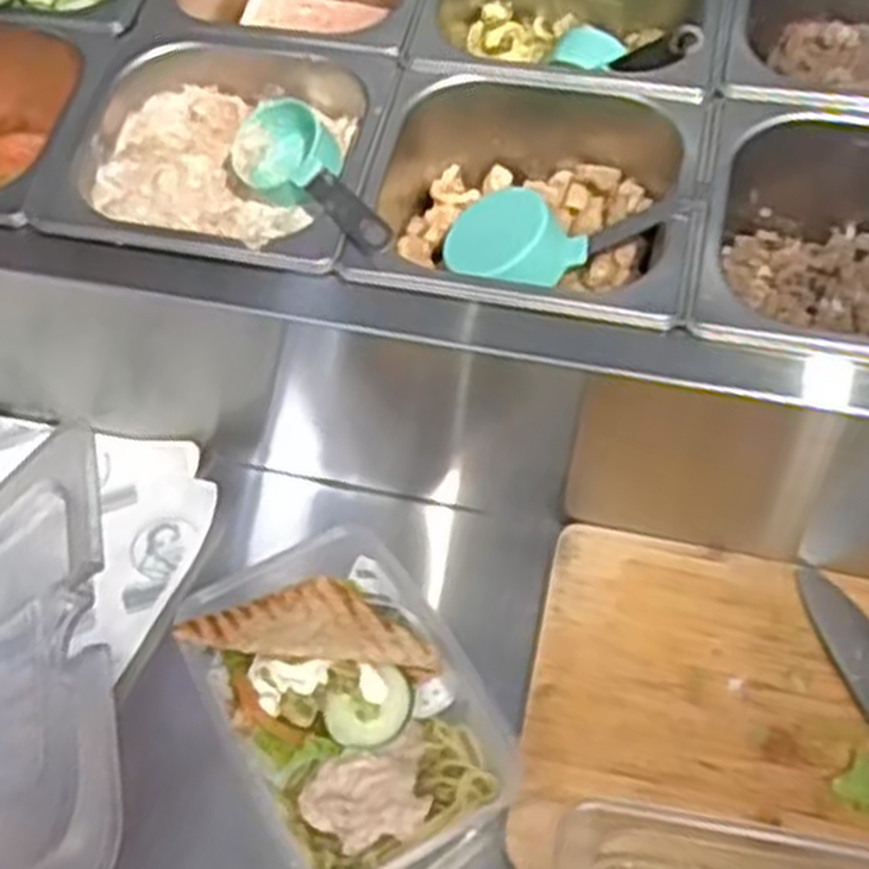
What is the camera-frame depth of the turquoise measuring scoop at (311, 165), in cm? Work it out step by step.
Edge pixels: (230, 148), (391, 232)
Physical size parallel to the image plane ≈ 10.0 cm
Apparent size = √((391 − 230)² + (232 − 148)²) = 182 px
Focal length ≈ 1100 px
Depth = focal length × physical size ÷ apparent size = 1100 × 10.0 ÷ 182 = 60.4 cm
